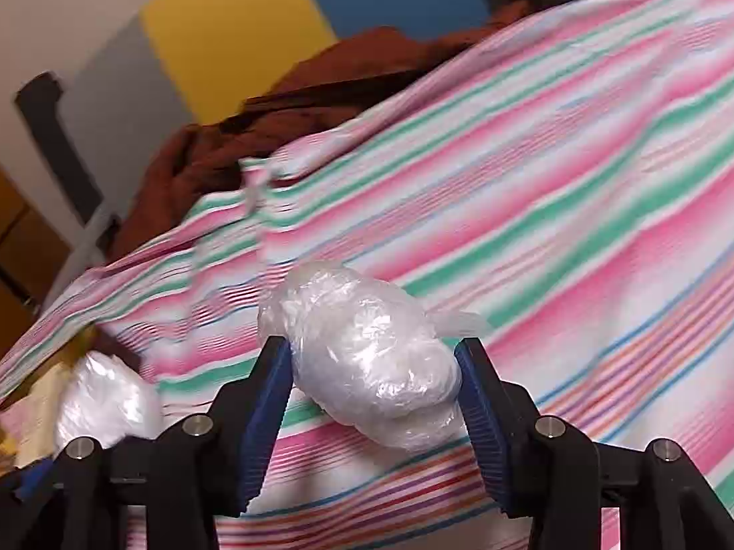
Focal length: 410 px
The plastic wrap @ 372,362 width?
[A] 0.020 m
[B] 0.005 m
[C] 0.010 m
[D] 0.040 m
[D] 0.040 m
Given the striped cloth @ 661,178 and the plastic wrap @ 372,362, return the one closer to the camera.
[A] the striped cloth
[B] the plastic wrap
[B] the plastic wrap
